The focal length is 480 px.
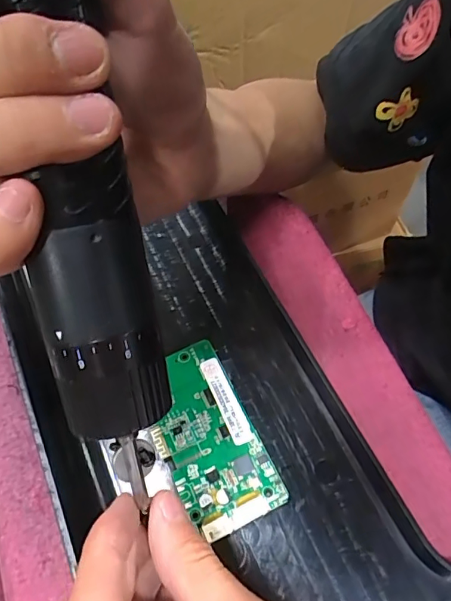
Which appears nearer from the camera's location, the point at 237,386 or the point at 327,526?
the point at 327,526

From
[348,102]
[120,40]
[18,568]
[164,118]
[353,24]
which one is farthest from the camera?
[353,24]

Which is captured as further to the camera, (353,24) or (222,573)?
(353,24)

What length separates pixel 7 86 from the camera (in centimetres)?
10.8

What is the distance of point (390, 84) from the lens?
0.956 ft

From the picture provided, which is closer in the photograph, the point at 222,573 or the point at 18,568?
the point at 222,573

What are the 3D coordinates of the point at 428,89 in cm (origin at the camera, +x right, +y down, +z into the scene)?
(12.4, -12.9, 29.1)

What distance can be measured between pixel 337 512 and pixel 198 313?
13.1 centimetres

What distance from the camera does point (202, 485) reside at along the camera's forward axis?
23.4cm

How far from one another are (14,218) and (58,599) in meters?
0.19

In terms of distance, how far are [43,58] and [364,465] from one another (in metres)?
0.22

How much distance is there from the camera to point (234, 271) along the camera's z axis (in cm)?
30.3

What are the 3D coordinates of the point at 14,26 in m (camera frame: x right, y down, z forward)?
(-0.046, -0.060, 0.103)

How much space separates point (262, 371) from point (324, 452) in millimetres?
54

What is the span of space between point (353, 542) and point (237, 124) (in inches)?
8.11

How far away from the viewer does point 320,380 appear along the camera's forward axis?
0.26 metres

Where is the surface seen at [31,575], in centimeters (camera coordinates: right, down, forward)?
(-9.2, 13.0, 22.6)

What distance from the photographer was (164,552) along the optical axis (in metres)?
0.15

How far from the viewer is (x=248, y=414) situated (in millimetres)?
255

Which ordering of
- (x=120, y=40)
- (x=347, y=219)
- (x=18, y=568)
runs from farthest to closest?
(x=347, y=219) > (x=18, y=568) > (x=120, y=40)

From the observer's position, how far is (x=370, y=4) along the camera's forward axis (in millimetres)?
470

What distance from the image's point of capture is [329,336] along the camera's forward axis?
11.03 inches

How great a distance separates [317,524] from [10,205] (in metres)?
0.20
